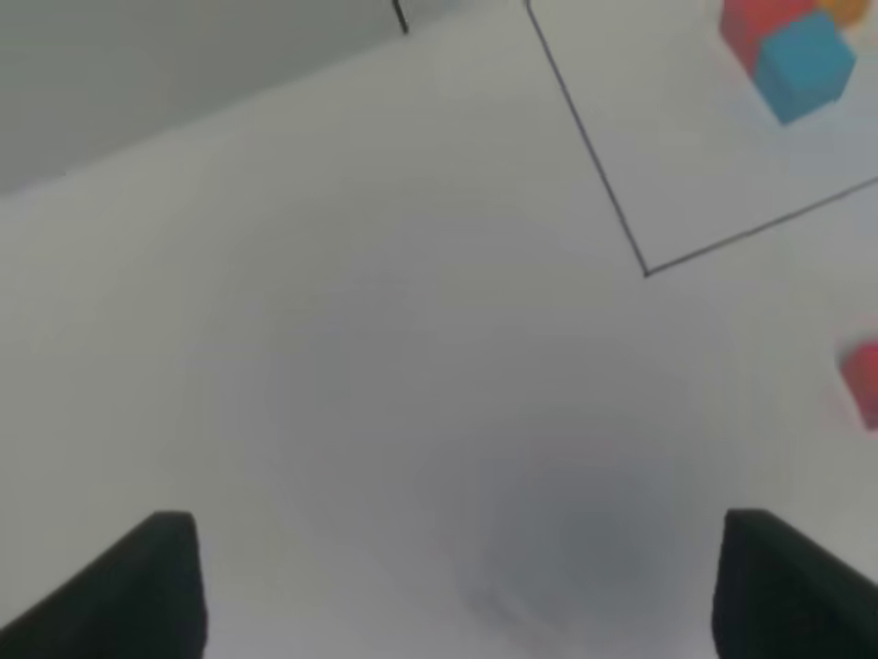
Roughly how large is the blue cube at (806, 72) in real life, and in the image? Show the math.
True size ~ 5.1 cm
Endpoints: (781, 31), (825, 103)
Size in the image = sqrt((825 - 781)**2 + (103 - 31)**2) = 84 px
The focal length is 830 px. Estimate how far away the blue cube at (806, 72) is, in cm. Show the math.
Distance = focal length * true size / size in the image = 830 * 5.1 / 84 = 50.4 cm
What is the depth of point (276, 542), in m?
0.52
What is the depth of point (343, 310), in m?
0.56
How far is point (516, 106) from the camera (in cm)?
57.3
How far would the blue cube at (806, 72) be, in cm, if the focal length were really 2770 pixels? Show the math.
Distance = focal length * true size / size in the image = 2770 * 5.1 / 84 = 168.2 cm
